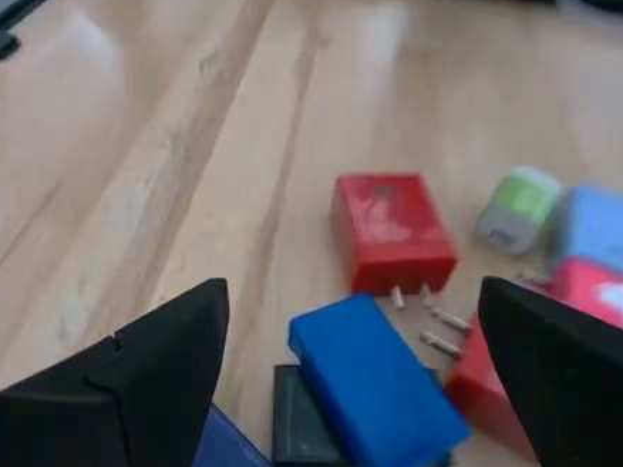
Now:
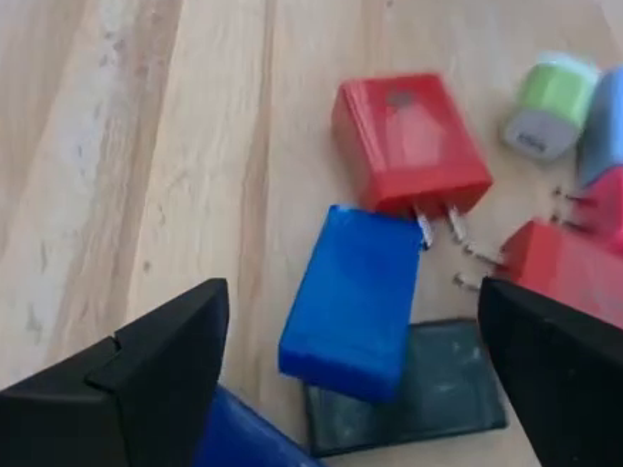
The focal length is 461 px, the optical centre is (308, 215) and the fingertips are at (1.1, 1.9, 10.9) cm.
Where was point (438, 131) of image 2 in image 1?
[416, 216]
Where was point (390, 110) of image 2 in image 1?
[376, 197]
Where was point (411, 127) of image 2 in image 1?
[393, 212]
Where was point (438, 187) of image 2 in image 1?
[411, 258]
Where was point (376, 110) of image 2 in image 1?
[364, 196]
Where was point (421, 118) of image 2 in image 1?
[402, 206]
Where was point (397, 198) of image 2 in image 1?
[375, 264]
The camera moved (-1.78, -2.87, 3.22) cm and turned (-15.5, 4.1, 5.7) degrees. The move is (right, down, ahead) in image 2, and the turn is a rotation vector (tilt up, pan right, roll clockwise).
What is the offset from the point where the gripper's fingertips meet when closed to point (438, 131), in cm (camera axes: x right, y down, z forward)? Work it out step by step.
Match in image 1: (416, 216)
Lens distortion: small
Corrected for the turn = (416, 216) rotated by (15.5, -4.1, -5.7) degrees = (378, 80)
Shift in x = 378 - 438 = -60 px
Pixels from centre = 378 - 308 = 70 px
Depth = (focal length * move right - pixels from centre * move ahead) / shift = (461 * (-1.78) - 70 * 3.22) / (-60) = (-820.58 - 225.4) / (-60) = -1045.98 / (-60) = 17.4 cm
Right of the camera = (x - centre x) * depth / focal length = (438 - 308) * 17.4 / 461 = 4.9 cm
Down from the camera = (y - centre y) * depth / focal length = (131 - 215) * 17.4 / 461 = -3.2 cm
Offset = (right, down, depth) - fingertips = (4.9, -3.2, 17.4) - (1.1, 1.9, 10.9) = (3.8, -5.1, 6.5) cm
Between the fingers? no
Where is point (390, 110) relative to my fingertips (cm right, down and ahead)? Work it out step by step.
Match in image 1: (376, 197)
Lens distortion: small
Corrected for the turn = (376, 197) rotated by (15.5, -4.1, -5.7) degrees = (336, 63)
Shift in x = 336 - 390 = -54 px
Pixels from centre = 336 - 308 = 28 px
Depth = (focal length * move right - pixels from centre * move ahead) / shift = (461 * (-1.78) - 28 * 3.22) / (-54) = (-820.58 - 90.16) / (-54) = -910.74 / (-54) = 16.9 cm
Right of the camera = (x - centre x) * depth / focal length = (390 - 308) * 16.9 / 461 = 3.0 cm
Down from the camera = (y - centre y) * depth / focal length = (110 - 215) * 16.9 / 461 = -3.8 cm
Offset = (right, down, depth) - fingertips = (3.0, -3.8, 16.9) - (1.1, 1.9, 10.9) = (1.9, -5.7, 6.0) cm
Between the fingers? no
